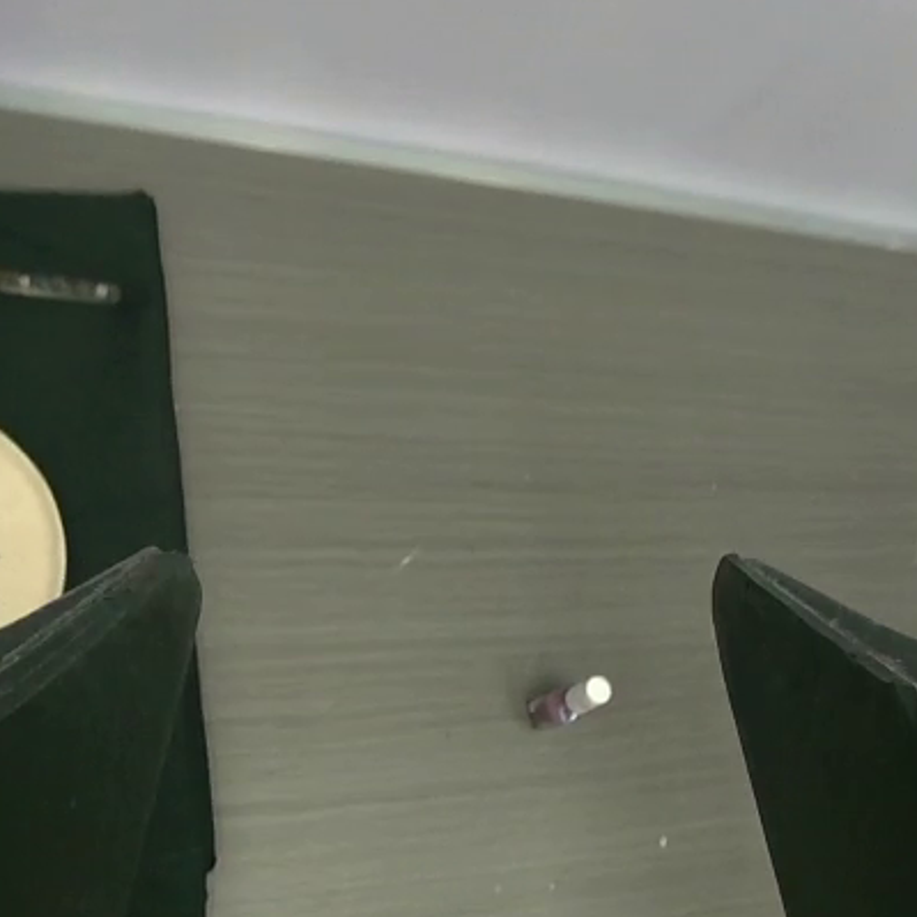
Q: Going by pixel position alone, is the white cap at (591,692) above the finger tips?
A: no
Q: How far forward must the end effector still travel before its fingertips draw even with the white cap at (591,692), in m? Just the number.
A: 0.15
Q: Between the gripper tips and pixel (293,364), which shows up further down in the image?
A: the gripper tips
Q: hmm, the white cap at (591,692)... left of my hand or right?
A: right
